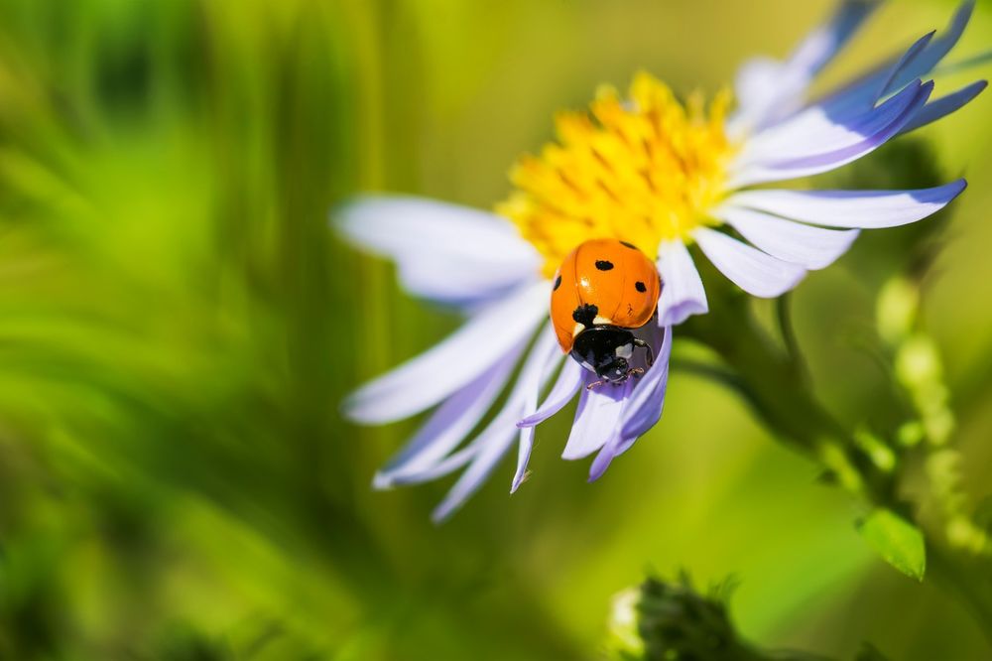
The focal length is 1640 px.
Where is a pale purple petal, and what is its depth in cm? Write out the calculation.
Location: (851, 204)
Endpoints: (724, 204), (966, 185)
Size in pixels = √((966 − 724)² + (204 − 185)²) = 243 px
Physical size ≈ 1.2 cm
Distance from the camera = focal length × physical size ÷ size in pixels = 1640 × 1.2 ÷ 243 = 8.1 cm
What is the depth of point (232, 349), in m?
0.107
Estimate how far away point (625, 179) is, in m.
0.090
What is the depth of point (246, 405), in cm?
10.5
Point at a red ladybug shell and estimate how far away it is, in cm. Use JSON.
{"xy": [603, 289], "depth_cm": 7.8}
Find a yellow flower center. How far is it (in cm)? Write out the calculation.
Location: (623, 172)
Endpoints: (512, 219), (722, 128)
Size in pixels = √((722 − 512)² + (219 − 128)²) = 229 px
Physical size ≈ 1.3 cm
Distance from the camera = focal length × physical size ÷ size in pixels = 1640 × 1.3 ÷ 229 = 9.3 cm
